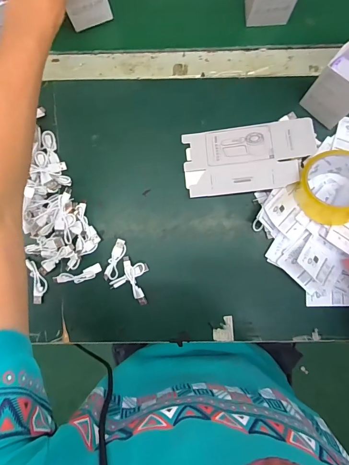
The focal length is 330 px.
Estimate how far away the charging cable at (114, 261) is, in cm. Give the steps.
Endpoints: (121, 239), (108, 281)
Real span ≈ 6.6 cm
Apparent span = √((121 − 108)² + (281 − 239)²) = 44 px
Depth = focal length × real span / apparent span = 330 × 6.6 / 44 = 49.5 cm
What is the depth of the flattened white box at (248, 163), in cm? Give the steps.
Endpoints: (183, 168), (317, 149)
Real span ≈ 20.0 cm
Apparent span = √((317 − 183)² + (168 − 149)²) = 135 px
Depth = focal length × real span / apparent span = 330 × 20.0 / 135 = 48.9 cm
